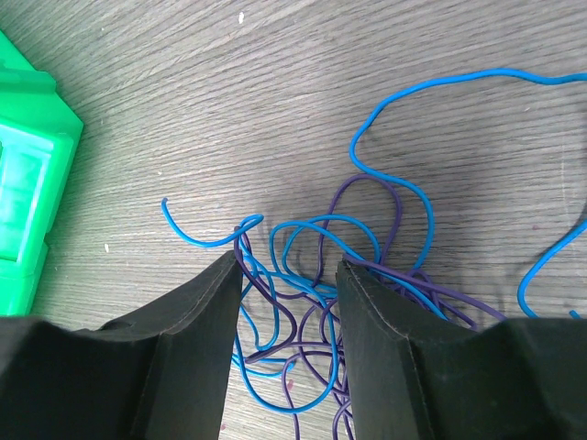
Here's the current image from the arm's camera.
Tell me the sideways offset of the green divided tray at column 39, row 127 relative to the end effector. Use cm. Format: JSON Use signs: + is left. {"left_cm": 12.8}
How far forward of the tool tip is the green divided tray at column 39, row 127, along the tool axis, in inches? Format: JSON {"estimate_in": 2.8}
